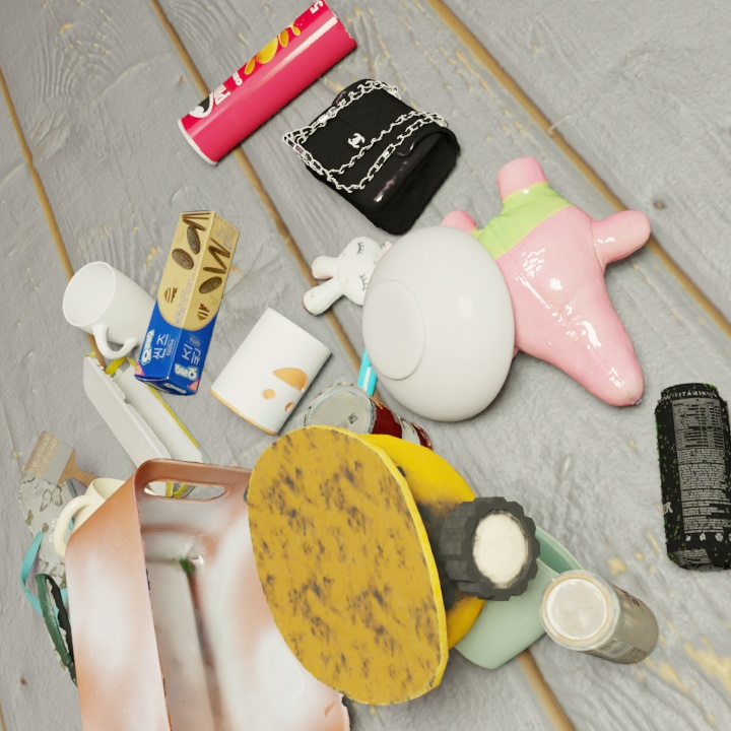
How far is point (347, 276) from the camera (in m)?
0.938
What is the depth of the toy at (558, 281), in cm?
80.3
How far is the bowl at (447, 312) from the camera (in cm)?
82.7
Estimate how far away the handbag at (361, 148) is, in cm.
95.5
